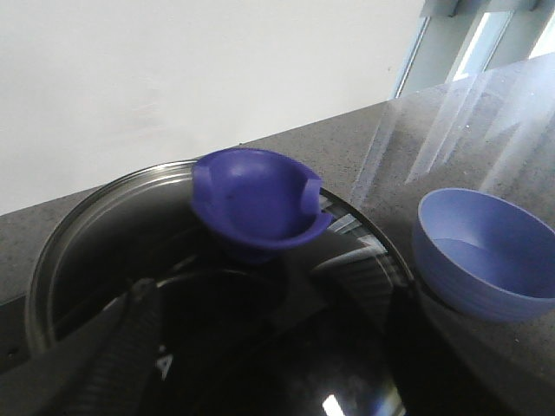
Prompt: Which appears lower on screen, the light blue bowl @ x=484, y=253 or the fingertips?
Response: the fingertips

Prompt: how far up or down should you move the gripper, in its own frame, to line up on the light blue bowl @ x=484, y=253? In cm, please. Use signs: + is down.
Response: 14.6

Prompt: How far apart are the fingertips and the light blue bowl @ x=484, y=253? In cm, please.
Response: 39.5

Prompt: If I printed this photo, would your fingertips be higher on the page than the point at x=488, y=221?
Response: no

